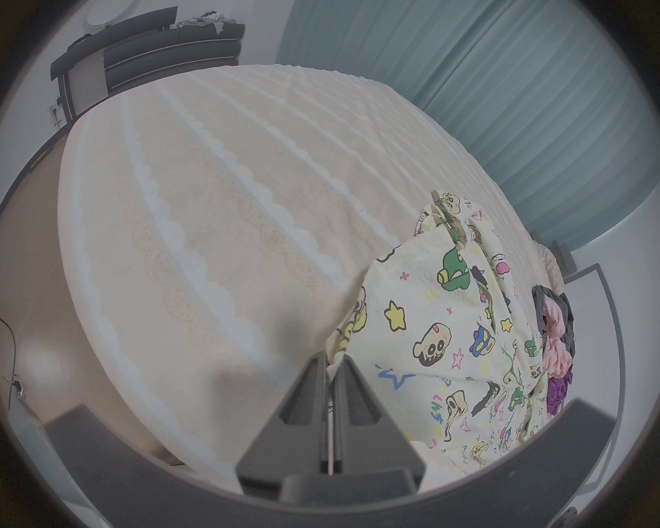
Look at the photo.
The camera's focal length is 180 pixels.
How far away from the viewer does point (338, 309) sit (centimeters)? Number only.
12.5

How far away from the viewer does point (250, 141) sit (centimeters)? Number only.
16.4

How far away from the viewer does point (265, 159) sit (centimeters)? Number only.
16.0

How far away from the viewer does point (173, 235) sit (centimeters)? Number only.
10.1

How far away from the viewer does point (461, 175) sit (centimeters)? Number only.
42.6

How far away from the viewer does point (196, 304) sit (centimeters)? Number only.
9.2

